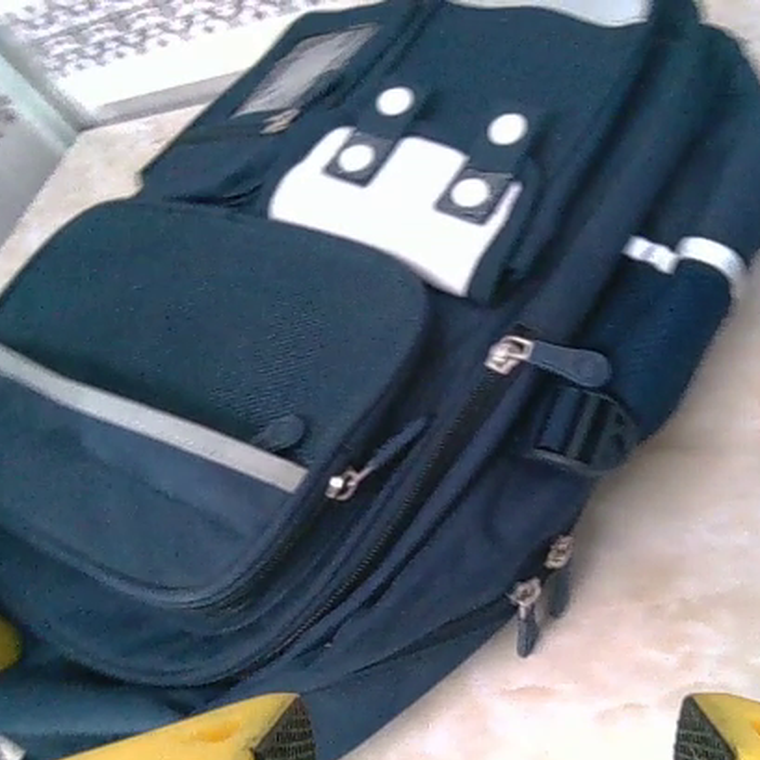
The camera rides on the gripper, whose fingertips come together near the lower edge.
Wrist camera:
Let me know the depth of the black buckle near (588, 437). The depth of the black buckle near (588, 437) is 245 millimetres.
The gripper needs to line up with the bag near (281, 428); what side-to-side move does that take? To line the gripper up with the bag, it needs to move 72 millimetres left.
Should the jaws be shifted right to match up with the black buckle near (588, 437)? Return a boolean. true
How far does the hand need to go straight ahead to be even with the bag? The axial distance from the jaws to the bag is 162 millimetres.
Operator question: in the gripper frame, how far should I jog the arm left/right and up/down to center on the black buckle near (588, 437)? To line the gripper up with the black buckle near (588, 437) in its own frame, it should move 32 millimetres right and 29 millimetres down.
